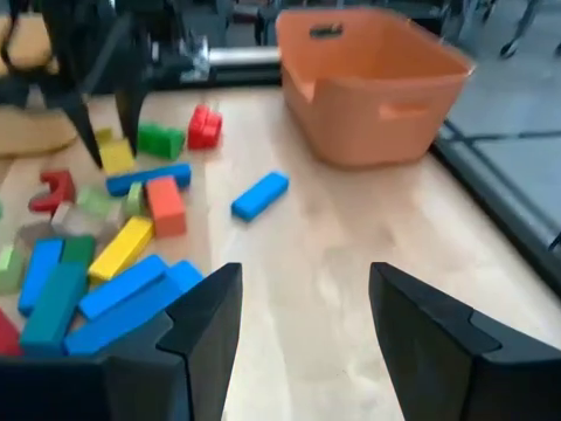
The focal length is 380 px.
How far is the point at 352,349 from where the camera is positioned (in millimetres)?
298

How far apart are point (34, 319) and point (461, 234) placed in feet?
1.29

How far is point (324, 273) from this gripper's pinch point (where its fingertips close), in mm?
250

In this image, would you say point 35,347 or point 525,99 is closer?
point 35,347

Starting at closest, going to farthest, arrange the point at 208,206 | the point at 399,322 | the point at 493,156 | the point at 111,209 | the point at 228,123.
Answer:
the point at 399,322
the point at 111,209
the point at 208,206
the point at 228,123
the point at 493,156

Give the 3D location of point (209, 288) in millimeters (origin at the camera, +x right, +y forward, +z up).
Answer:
(-16, 86, -18)

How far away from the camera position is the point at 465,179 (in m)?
0.45

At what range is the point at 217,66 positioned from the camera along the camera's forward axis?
26.04 inches

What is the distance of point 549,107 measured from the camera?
245.4 centimetres

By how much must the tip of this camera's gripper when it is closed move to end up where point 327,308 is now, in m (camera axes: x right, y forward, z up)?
(0.033, 0.217, -0.065)

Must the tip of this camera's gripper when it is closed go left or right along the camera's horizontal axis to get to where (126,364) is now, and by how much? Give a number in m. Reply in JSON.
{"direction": "left", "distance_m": 0.024}

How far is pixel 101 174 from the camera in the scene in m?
0.45

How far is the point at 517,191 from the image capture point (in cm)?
178.6

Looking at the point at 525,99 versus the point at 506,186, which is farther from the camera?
the point at 525,99

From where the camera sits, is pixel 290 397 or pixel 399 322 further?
pixel 290 397

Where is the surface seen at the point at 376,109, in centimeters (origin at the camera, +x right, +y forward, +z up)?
(10.3, 40.9, 10.8)

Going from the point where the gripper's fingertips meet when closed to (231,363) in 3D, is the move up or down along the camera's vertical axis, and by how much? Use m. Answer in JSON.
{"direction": "down", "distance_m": 0.018}

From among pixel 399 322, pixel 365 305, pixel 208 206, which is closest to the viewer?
pixel 399 322

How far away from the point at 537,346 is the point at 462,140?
7.540ft

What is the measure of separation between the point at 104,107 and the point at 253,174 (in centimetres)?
28.9

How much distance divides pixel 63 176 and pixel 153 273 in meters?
0.17

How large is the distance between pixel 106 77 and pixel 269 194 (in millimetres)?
194

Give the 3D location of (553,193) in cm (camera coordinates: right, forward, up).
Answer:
(126.9, 178.7, 7.8)

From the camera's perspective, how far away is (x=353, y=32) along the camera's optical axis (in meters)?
0.61

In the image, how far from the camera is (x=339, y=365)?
28.8cm

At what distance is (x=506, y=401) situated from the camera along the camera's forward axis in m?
0.05

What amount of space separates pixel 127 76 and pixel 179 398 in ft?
0.98
